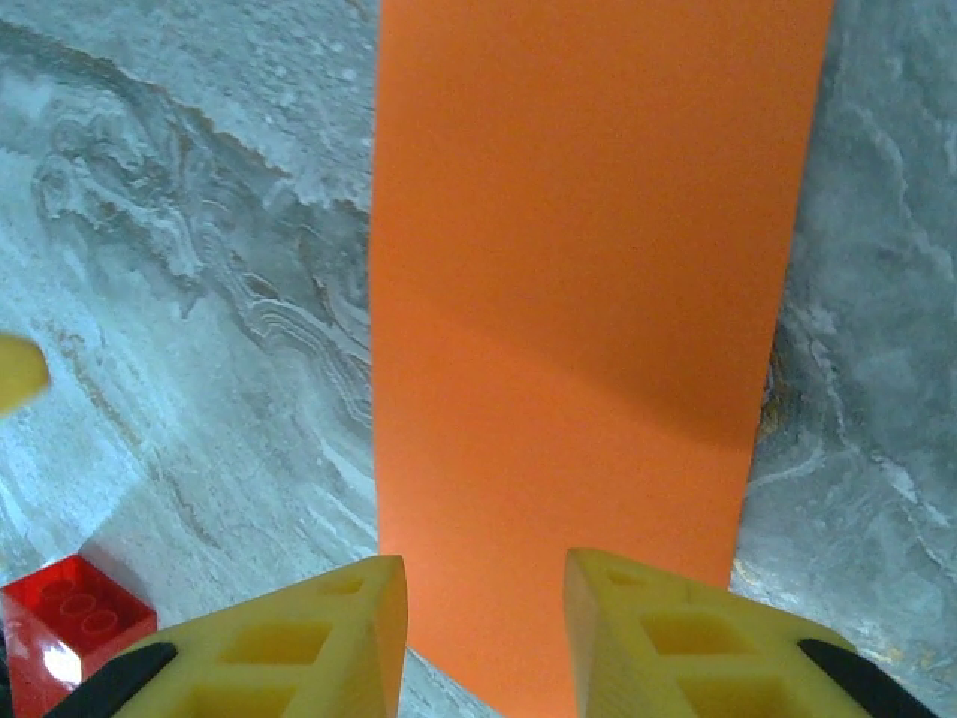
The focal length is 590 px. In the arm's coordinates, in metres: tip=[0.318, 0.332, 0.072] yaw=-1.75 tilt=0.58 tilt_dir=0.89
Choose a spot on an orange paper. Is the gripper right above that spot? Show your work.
Orange paper: pixel (589, 163)
Where the gripper would land: (597, 473)
Offset right in the picture ~ -0.002 m
Offset up in the picture ~ 0.071 m
Picture right, in the arm's axes = (cos(yaw), sin(yaw)) = (cos(-1.75), sin(-1.75)) = (-0.178, -0.984)
Picture up, in the arm's axes = (-sin(yaw), cos(yaw)) = (0.984, -0.178)
Move = offset right * picture right + offset up * picture up = -0.002 * (-0.178, -0.984) + 0.071 * (0.984, -0.178) = (0.070, -0.011) m
Target = tip + move = (0.318, 0.332) + (0.070, -0.011) = (0.388, 0.321) m
Length of the move = sqrt(0.070**2 + (-0.011)**2) = 0.071 m
Lined up (within 0.02 m)? 0.071 >= 0.02, so no
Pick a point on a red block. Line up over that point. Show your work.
Red block: pixel (71, 620)
Where the gripper would land: (597, 473)
Offset right in the picture ~ -0.225 m
Offset up in the picture ~ -0.099 m
Picture right, in the arm's axes = (cos(yaw), sin(yaw)) = (cos(-1.75), sin(-1.75)) = (-0.178, -0.984)
Picture up, in the arm's axes = (-sin(yaw), cos(yaw)) = (0.984, -0.178)
Move = offset right * picture right + offset up * picture up = -0.225 * (-0.178, -0.984) + (-0.099) * (0.984, -0.178) = (-0.057, 0.239) m
Target = tip + move = (0.318, 0.332) + (-0.057, 0.239) = (0.261, 0.571) m
Length of the move = sqrt((-0.057)**2 + 0.239**2) = 0.246 m
Lined up before the move (within 0.02 m)? 0.246 >= 0.02, so no
